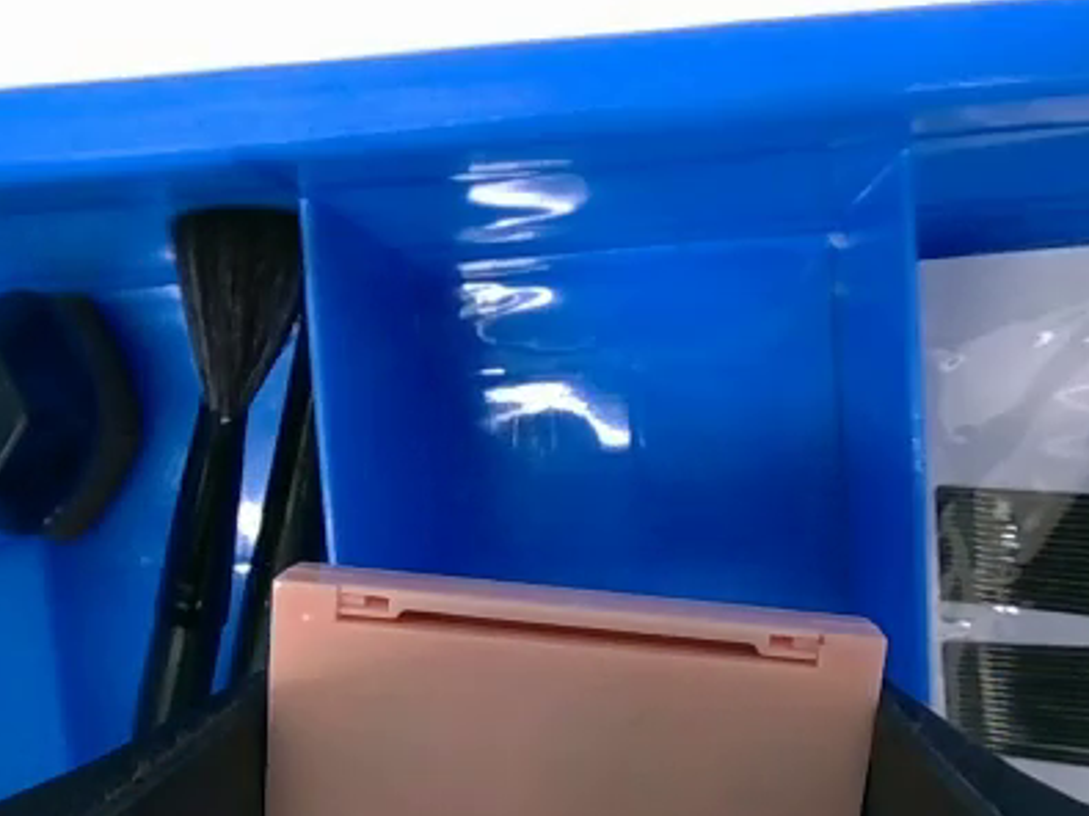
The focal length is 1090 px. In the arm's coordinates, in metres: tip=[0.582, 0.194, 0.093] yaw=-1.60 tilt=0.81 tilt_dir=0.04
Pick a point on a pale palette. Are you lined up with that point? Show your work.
Pale palette: at (569, 803)
Going straight down, the gripper lands at: (566, 698)
Error right in the image ≈ 0.003 m
Error up in the image ≈ -0.010 m
Image right, in the arm's axes = (cos(yaw), sin(yaw)) = (cos(-1.60), sin(-1.60)) = (-0.029, -1.000)
Image up, in the arm's axes = (-sin(yaw), cos(yaw)) = (1.000, -0.029)
Move = error right × image right + error up × image up = 0.003 × (-0.029, -1.000) + (-0.010) × (1.000, -0.029) = (-0.010, -0.003) m
Goal = tip + move = (0.582, 0.194) + (-0.010, -0.003) = (0.572, 0.191) m
Distance to move = √((-0.010)² + (-0.003)²) = 0.010 m
Lined up (within 0.02 m)? 0.010 < 0.02, so yes
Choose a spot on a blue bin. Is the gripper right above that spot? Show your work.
Blue bin: at (613, 100)
Going straight down, the gripper lands at: (566, 698)
Error right in the image ≈ 0.008 m
Error up in the image ≈ 0.073 m
Image right, in the arm's axes = (cos(yaw), sin(yaw)) = (cos(-1.60), sin(-1.60)) = (-0.029, -1.000)
Image up, in the arm's axes = (-sin(yaw), cos(yaw)) = (1.000, -0.029)
Move = error right × image right + error up × image up = 0.008 × (-0.029, -1.000) + 0.073 × (1.000, -0.029) = (0.073, -0.010) m
Goal = tip + move = (0.582, 0.194) + (0.073, -0.010) = (0.655, 0.184) m
Distance to move = √(0.073² + (-0.010)²) = 0.074 m
Lined up (within 0.02 m)? 0.074 ≥ 0.02, so no
